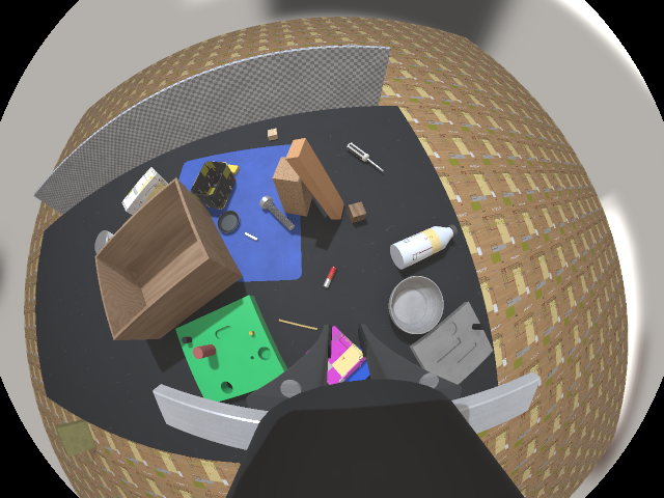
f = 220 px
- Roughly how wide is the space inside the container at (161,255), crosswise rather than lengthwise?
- 0.19 m
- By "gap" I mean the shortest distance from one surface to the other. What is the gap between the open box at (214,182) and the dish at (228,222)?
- 0.02 m
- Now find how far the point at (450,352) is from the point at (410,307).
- 0.14 m
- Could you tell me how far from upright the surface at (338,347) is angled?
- 43 degrees
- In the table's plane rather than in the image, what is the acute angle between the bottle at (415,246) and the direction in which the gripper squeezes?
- 22 degrees
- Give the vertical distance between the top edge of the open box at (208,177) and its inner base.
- 0.07 m
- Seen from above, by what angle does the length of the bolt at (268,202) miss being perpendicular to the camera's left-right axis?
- 50 degrees
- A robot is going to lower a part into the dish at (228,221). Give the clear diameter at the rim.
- 0.06 m
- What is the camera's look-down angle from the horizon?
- 73 degrees
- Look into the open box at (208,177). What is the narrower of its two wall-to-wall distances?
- 0.07 m
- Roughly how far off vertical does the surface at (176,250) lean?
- 90 degrees
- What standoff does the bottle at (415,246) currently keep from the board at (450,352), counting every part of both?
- 0.14 m
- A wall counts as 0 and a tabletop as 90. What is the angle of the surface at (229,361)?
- 90 degrees
